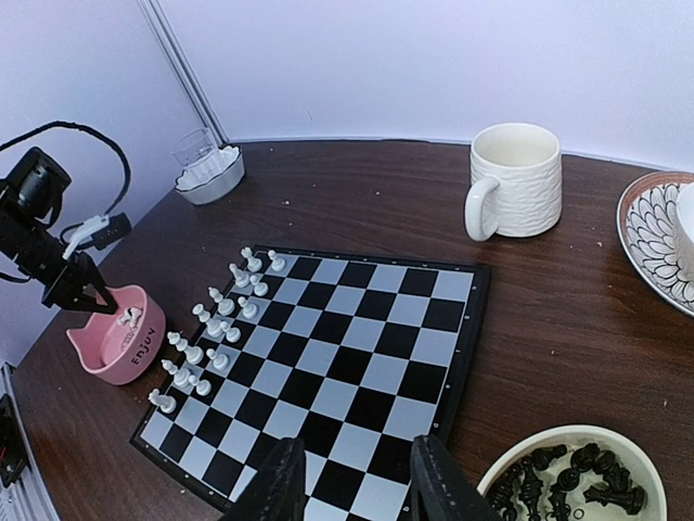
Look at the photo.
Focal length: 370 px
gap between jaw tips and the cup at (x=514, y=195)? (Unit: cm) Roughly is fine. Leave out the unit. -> 29
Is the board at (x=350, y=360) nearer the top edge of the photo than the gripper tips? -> yes
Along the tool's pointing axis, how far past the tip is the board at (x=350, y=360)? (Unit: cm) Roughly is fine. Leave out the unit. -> 18
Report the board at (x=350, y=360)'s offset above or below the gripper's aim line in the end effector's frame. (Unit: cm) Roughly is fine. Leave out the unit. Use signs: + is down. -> +11
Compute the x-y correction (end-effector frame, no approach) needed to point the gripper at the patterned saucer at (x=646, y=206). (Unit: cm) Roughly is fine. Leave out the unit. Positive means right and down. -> (+31, -2)
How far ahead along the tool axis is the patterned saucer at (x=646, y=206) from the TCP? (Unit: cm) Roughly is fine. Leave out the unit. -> 23
